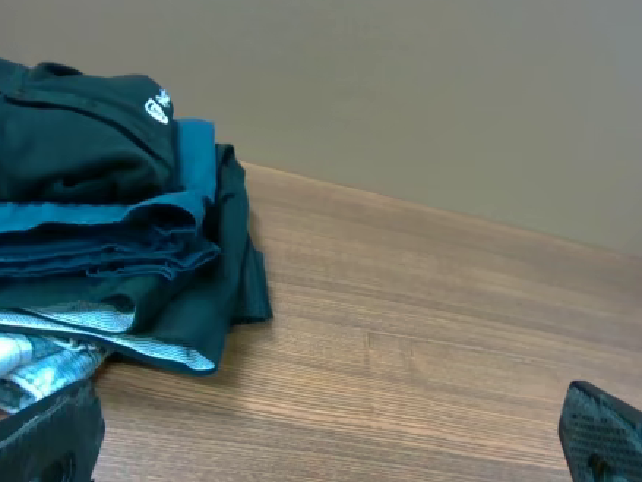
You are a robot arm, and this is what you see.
Taking the wall seen at (525,90) as the reference, the surface at (587,217) is farther away by 88 millimeters.
The distance from the surface at (600,251) to the wall seen at (525,90) is 265 millimeters.
The surface at (606,79) and the surface at (535,454) differ in depth, and the closer of them is the surface at (535,454).
The surface at (600,251) sits 650 millimeters from the camera.
In the real scene, the surface at (535,454) and the surface at (350,122) are separated by 409 millimeters, point to point.
